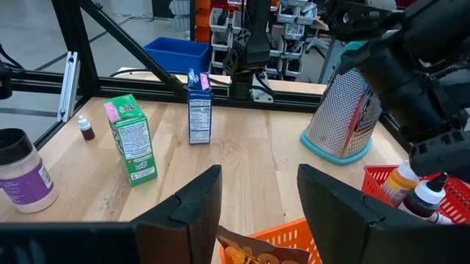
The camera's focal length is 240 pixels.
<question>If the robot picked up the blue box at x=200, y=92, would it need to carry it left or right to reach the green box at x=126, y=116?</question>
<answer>Left</answer>
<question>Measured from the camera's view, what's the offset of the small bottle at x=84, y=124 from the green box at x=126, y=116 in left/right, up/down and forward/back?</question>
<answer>Left by 13.0 cm, down by 0.5 cm and forward by 11.3 cm</answer>
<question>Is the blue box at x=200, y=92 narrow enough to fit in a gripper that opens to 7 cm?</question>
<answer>Yes</answer>
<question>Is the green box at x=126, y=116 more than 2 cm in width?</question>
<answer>Yes</answer>
